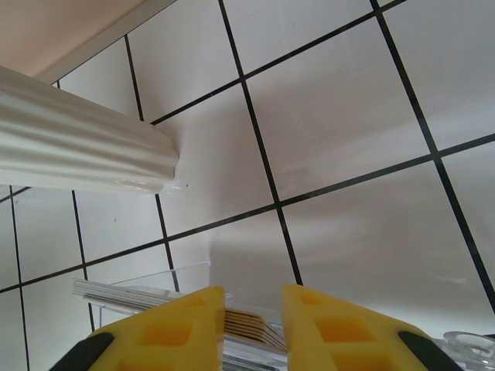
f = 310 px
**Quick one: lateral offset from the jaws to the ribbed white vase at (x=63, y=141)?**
Left: 99 mm.

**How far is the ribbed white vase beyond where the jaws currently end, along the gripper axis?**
85 mm.

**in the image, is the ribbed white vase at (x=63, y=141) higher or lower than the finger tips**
Higher.

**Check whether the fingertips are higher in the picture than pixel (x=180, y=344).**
Yes.

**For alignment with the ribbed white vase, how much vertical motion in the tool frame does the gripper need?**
Up: 24 mm.

